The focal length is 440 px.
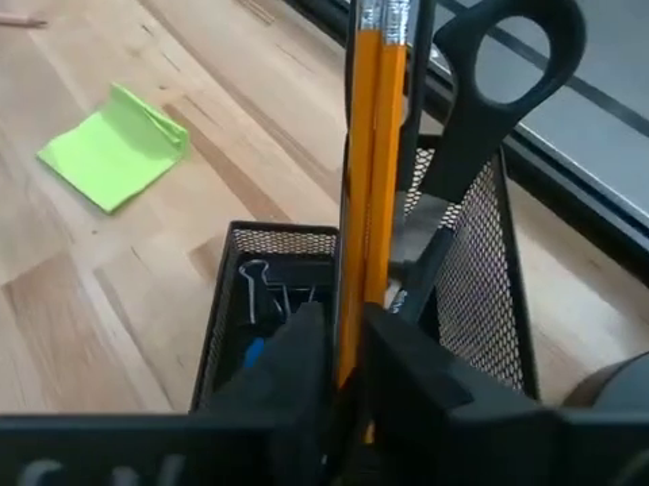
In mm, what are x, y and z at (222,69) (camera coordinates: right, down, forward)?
(-73, -125, 311)

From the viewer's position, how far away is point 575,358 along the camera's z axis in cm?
22.1

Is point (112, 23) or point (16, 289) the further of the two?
point (112, 23)

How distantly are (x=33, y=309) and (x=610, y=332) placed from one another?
0.296m

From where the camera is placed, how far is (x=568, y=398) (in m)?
0.209

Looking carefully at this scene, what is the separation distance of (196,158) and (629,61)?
73.64 inches

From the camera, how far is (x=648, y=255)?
23.7cm

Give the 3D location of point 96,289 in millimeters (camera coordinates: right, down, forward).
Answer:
(-120, 25, 225)

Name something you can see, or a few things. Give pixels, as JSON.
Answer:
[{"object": "organizer", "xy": [479, 317]}]

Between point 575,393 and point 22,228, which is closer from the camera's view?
point 575,393

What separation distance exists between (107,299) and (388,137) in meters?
0.188

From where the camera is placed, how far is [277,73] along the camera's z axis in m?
0.312

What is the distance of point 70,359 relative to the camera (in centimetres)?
20.7

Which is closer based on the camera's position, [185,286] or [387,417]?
[387,417]

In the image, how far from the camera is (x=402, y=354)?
0.076 metres

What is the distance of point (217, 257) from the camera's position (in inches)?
9.38

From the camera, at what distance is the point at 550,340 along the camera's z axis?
0.738 feet

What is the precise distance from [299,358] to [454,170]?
7.6 cm
